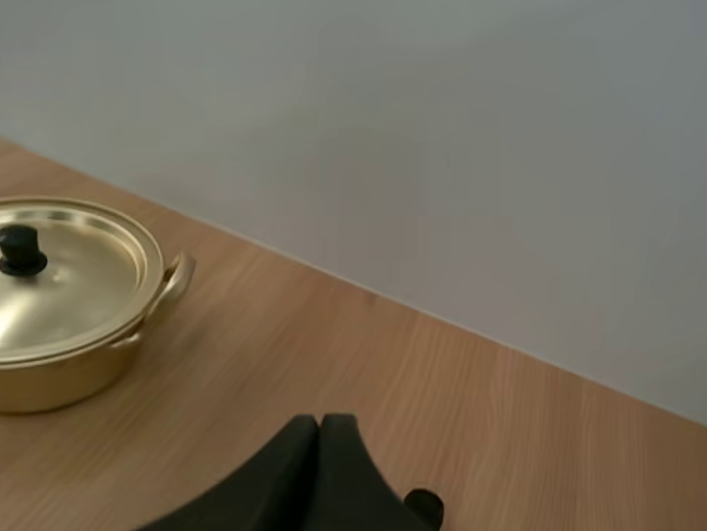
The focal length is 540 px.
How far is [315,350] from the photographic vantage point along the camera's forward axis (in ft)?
1.493

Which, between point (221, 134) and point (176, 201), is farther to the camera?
point (176, 201)

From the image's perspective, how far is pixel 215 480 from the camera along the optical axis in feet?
1.134

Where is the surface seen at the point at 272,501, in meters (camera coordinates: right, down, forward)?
(-0.011, 0.032, 0.074)

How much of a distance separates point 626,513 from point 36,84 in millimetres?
652

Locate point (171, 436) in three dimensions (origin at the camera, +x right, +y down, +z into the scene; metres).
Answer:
(-0.122, 0.116, 0.365)

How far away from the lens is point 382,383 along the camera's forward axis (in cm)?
44.1

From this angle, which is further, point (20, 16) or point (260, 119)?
point (20, 16)

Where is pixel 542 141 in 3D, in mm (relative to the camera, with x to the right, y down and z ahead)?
(139, -91, 394)

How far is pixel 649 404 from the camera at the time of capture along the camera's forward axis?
0.478 metres

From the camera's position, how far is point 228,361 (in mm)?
427

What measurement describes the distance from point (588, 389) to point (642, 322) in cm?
8.3

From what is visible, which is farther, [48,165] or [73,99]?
[48,165]

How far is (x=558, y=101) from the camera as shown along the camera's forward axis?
0.375 meters

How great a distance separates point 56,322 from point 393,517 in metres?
0.328

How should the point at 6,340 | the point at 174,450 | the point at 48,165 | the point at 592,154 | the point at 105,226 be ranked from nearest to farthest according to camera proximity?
1. the point at 6,340
2. the point at 174,450
3. the point at 592,154
4. the point at 105,226
5. the point at 48,165

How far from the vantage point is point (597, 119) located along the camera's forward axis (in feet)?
1.219

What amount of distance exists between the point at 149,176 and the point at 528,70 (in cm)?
38.0

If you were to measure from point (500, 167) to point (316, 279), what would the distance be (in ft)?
0.682

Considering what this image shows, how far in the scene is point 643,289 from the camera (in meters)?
0.424

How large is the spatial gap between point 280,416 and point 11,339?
0.177m

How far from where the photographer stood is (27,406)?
34.5 centimetres

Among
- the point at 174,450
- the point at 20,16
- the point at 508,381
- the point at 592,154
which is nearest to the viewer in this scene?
the point at 174,450
